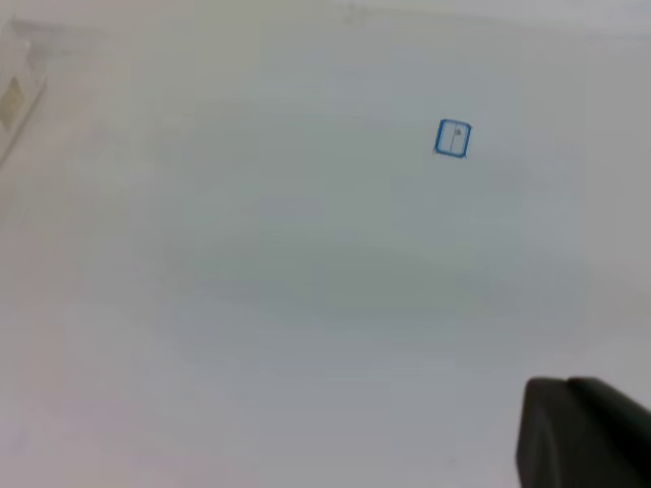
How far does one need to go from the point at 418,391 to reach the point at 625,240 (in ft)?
0.73

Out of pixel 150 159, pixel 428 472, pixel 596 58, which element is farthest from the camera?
pixel 596 58

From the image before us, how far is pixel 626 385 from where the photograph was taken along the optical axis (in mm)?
428

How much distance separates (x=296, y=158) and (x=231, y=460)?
0.789ft

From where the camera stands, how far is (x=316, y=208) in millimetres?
473

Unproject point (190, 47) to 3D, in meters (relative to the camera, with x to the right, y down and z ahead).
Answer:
(-0.109, -0.189, 0.548)

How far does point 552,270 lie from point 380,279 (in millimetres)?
133

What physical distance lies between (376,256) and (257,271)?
89mm

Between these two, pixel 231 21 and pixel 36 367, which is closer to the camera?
pixel 36 367

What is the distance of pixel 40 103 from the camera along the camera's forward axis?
0.49m

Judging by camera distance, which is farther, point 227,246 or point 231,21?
point 231,21

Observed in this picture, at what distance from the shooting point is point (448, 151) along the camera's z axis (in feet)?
1.70

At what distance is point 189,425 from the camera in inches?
14.90

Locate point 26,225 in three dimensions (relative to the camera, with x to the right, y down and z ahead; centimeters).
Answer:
(-20.1, -2.6, 43.6)

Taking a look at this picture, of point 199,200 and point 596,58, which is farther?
point 596,58

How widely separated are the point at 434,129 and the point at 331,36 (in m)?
0.14

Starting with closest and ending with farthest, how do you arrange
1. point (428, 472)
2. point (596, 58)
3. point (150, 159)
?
point (428, 472)
point (150, 159)
point (596, 58)

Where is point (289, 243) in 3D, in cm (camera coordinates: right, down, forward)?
(-1.8, -1.4, 45.4)

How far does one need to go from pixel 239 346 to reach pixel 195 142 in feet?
0.58

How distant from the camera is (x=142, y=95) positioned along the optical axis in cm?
51.2

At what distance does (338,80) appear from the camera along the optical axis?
54.7 centimetres

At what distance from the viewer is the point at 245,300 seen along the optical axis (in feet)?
1.40

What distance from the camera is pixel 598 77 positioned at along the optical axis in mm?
583
